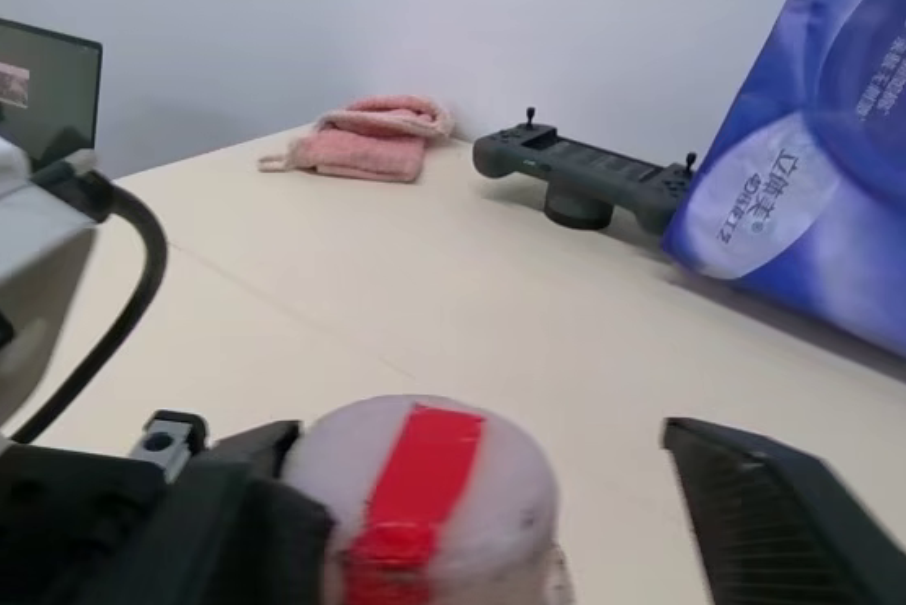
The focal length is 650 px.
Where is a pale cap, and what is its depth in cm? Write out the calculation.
Pixel: (424, 529)
Endpoints: (328, 560), (558, 493)
Size in pixels = sqrt((558 - 328)^2 + (560 - 493)^2) = 240 px
True size: about 3.3 cm
Distance from the camera = focal length * true size / size in pixels = 650 * 3.3 / 240 = 8.9 cm
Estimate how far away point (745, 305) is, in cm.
48.8
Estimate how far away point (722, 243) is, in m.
0.455
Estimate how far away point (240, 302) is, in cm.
44.5
